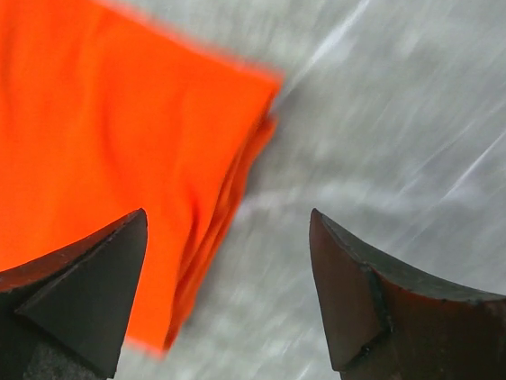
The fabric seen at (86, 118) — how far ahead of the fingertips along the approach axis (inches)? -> 3.5 in.
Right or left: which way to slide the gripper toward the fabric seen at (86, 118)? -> Left.
